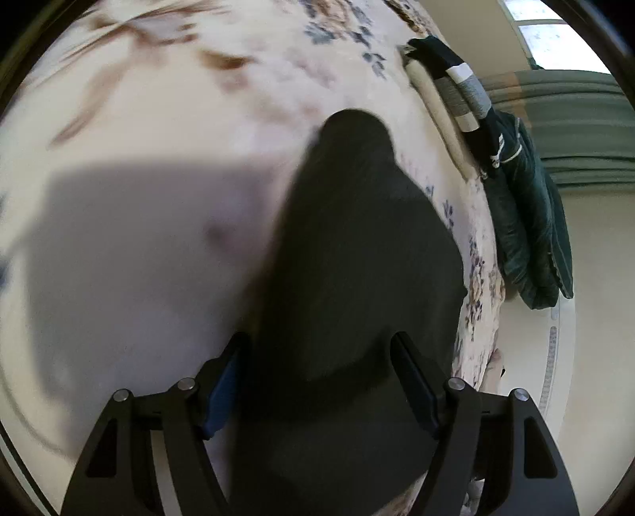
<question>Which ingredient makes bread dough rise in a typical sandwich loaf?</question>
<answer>Yeast</answer>
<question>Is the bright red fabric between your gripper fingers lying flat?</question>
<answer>The fabric near my gripper fingers is dark grey or black, not bright red.</answer>
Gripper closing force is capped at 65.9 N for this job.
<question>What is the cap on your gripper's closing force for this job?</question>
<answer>The closing force is capped at 65.9 N.</answer>
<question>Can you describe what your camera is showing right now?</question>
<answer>A dark grey or black piece of fabric lies on a pale, floral-patterned cover, with two black gripper fingers over it at the bottom of the view. Further back there are more folded fabrics, including a dark one with white and grey bands and a dark green one. Pale walls, a green curtain-like fabric and a bright window are in the background.</answer>
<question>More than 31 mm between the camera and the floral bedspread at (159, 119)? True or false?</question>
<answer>true</answer>
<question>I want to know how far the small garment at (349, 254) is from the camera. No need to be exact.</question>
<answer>123 mm</answer>
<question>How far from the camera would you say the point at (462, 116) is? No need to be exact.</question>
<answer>284 mm</answer>
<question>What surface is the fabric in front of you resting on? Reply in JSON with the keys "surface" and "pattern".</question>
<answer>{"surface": "fabric cover, likely a bedspread", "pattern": "floral on a pale background"}</answer>
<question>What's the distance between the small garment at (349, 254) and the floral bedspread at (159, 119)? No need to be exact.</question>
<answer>110 mm</answer>
